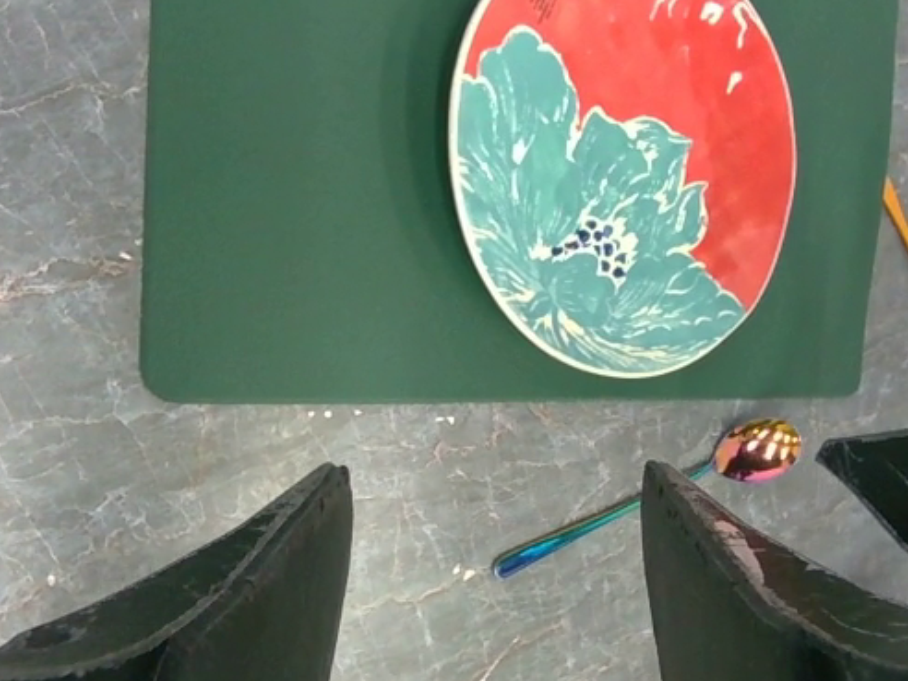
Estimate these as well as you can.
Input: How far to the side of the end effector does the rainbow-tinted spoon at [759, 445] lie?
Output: From here, 153 millimeters to the right.
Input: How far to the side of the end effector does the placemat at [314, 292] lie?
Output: From here, 77 millimeters to the left.
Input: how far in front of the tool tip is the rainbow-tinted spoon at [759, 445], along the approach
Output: 186 millimeters ahead.
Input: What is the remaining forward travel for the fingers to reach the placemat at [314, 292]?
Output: 162 millimeters ahead.
